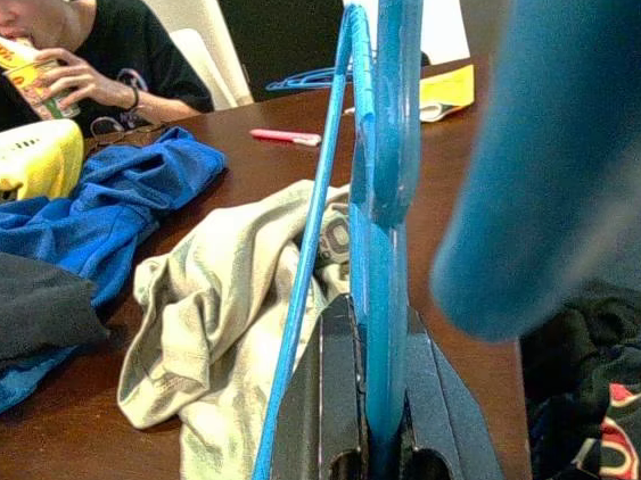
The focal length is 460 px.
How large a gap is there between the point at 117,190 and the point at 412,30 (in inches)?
15.97

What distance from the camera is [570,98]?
0.095 metres

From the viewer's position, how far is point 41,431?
27.0cm

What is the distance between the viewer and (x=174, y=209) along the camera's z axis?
45.5cm

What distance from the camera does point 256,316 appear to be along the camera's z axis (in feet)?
0.811

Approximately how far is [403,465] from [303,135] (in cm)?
50.9

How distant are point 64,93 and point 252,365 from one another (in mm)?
771

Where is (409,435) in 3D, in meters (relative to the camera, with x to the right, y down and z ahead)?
(0.013, 0.029, 0.068)

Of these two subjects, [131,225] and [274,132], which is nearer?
[131,225]

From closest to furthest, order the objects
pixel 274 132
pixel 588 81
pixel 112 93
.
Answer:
pixel 588 81, pixel 274 132, pixel 112 93

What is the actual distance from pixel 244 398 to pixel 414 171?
7.03 inches

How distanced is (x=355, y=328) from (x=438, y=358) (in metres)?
0.016

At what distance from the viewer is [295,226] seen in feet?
0.914

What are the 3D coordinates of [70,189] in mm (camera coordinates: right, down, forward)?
(-248, -50, 462)

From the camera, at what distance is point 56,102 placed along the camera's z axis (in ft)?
2.618

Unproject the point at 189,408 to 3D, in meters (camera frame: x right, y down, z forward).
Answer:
(-0.066, 0.085, 0.234)

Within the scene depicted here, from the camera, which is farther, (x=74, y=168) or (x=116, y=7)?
(x=116, y=7)

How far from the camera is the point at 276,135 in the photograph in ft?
1.896

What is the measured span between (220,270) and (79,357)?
13.1cm

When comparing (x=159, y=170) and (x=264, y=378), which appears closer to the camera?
(x=264, y=378)

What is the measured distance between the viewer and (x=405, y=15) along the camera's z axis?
6.2 centimetres

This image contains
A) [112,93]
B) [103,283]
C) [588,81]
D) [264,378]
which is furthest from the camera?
[112,93]

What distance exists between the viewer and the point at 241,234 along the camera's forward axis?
28.0cm
